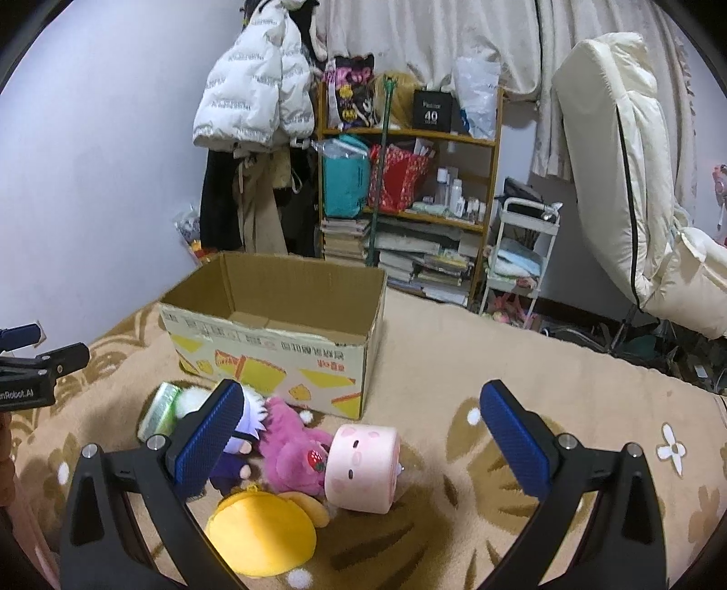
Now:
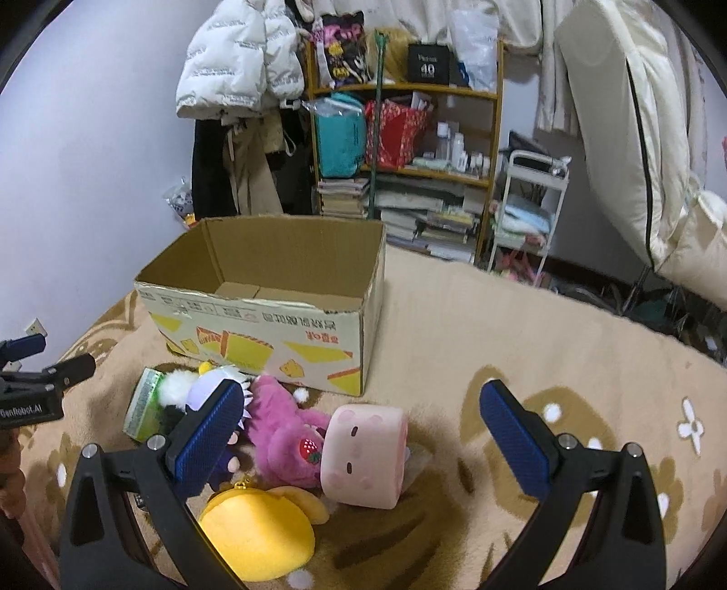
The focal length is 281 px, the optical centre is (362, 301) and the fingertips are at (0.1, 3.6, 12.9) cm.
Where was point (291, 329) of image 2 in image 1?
[305, 357]
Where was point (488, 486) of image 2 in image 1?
[471, 500]
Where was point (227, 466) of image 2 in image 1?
[239, 473]
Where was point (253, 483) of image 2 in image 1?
[262, 488]
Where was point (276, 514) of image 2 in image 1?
[281, 517]
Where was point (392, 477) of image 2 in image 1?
[388, 484]
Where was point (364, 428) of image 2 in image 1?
[364, 441]
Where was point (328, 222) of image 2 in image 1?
[336, 266]
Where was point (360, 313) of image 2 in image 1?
[364, 347]
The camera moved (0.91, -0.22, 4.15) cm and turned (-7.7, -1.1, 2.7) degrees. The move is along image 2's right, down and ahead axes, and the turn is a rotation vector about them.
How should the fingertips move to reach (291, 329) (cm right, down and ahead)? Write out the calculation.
In image 1: (305, 357)
Lens distortion: small
Without the rotation = (305, 357) rotated by (7.7, 1.1, -2.7) degrees = (313, 321)
Shift in x = 313 - 291 = 22 px
Pixels from centre = 313 - 362 = -49 px
Depth = (focal length * move right - pixels from centre * move ahead) / shift = (281 * 0.91 - (-49) * 4.15) / 22 = (255.71 - (-203.35)) / 22 = 459.06 / 22 = 20.9 cm
Right of the camera ~ -5.4 cm
Down from the camera ~ 2.2 cm
Offset = (right, down, depth) - fingertips = (-5.4, 2.2, 20.9) - (0.1, 3.6, 12.9) = (-5.5, -1.4, 8.0) cm
Between the fingers? no
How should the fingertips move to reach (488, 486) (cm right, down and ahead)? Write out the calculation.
In image 1: (471, 500)
Lens distortion: too large to triangulate
Depth by eye ~ 18.1 cm
Right of the camera ~ 10.7 cm
Down from the camera ~ 15.7 cm
Offset = (right, down, depth) - fingertips = (10.7, 15.7, 18.1) - (0.1, 3.6, 12.9) = (10.6, 12.1, 5.2) cm
Between the fingers? no
